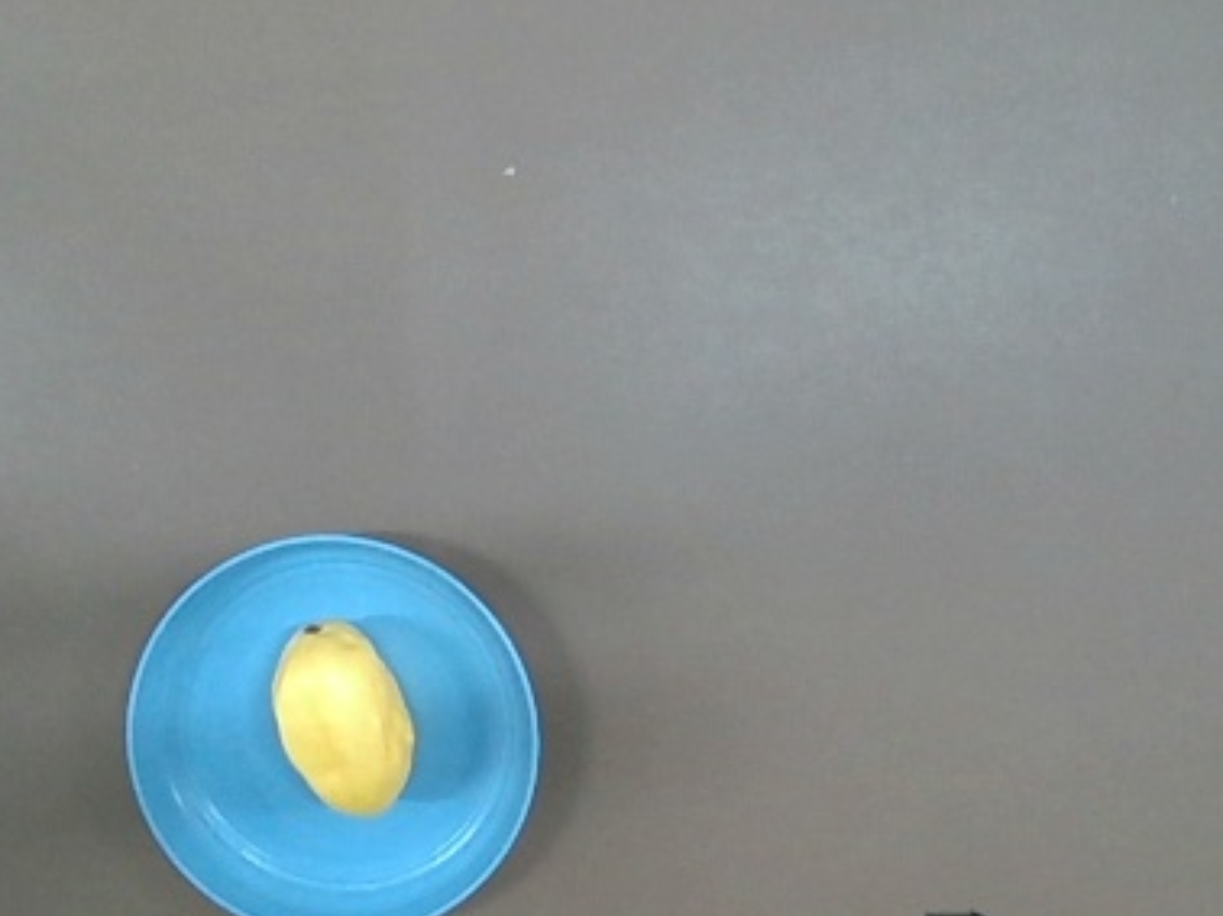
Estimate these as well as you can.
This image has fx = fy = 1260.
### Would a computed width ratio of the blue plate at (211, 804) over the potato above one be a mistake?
No.

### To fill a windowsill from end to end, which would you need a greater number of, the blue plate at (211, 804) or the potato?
The potato.

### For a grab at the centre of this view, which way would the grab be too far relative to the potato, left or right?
Right.

